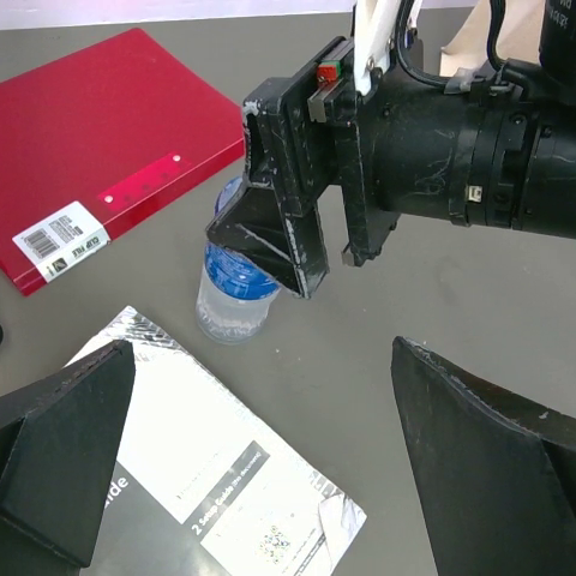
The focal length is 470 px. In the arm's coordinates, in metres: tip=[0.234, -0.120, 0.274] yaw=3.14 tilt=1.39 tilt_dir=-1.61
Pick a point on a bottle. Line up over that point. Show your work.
Bottle: at (237, 293)
Going straight down, the gripper lands at: (210, 470)
Gap right in the picture ~ 0.007 m
Gap up in the picture ~ 0.106 m
Picture right, in the arm's axes = (cos(yaw), sin(yaw)) = (cos(3.14), sin(3.14)) = (-1.000, 0.002)
Picture up, in the arm's axes = (-sin(yaw), cos(yaw)) = (-0.002, -1.000)
Move = gap right * picture right + gap up * picture up = 0.007 * (-1.000, 0.002) + 0.106 * (-0.002, -1.000) = (-0.007, -0.106) m
Target = tip + move = (0.234, -0.120) + (-0.007, -0.106) = (0.227, -0.226) m
Length of the move = sqrt((-0.007)**2 + (-0.106)**2) = 0.106 m
Lined up to begin with (within 0.02 m)? 0.106 >= 0.02, so no
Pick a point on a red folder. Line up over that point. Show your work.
Red folder: at (64, 155)
Going straight down, the gripper lands at: (210, 470)
Gap right in the picture ~ -0.167 m
Gap up in the picture ~ 0.301 m
Picture right, in the arm's axes = (cos(yaw), sin(yaw)) = (cos(3.14), sin(3.14)) = (-1.000, 0.002)
Picture up, in the arm's axes = (-sin(yaw), cos(yaw)) = (-0.002, -1.000)
Move = gap right * picture right + gap up * picture up = -0.167 * (-1.000, 0.002) + 0.301 * (-0.002, -1.000) = (0.166, -0.301) m
Target = tip + move = (0.234, -0.120) + (0.166, -0.301) = (0.400, -0.421) m
Length of the move = sqrt(0.166**2 + (-0.301)**2) = 0.344 m
Lined up to begin with (within 0.02 m)? 0.344 >= 0.02, so no
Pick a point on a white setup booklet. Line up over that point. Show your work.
White setup booklet: at (213, 497)
Going straight down, the gripper lands at: (210, 470)
Gap right in the picture ~ 0.003 m
Gap up in the picture ~ -0.019 m
Picture right, in the arm's axes = (cos(yaw), sin(yaw)) = (cos(3.14), sin(3.14)) = (-1.000, 0.002)
Picture up, in the arm's axes = (-sin(yaw), cos(yaw)) = (-0.002, -1.000)
Move = gap right * picture right + gap up * picture up = 0.003 * (-1.000, 0.002) + (-0.019) * (-0.002, -1.000) = (-0.003, 0.019) m
Target = tip + move = (0.234, -0.120) + (-0.003, 0.019) = (0.231, -0.101) m
Length of the move = sqrt((-0.003)**2 + 0.019**2) = 0.019 m
Lined up to begin with (within 0.02 m)? 0.019 < 0.02, so yes
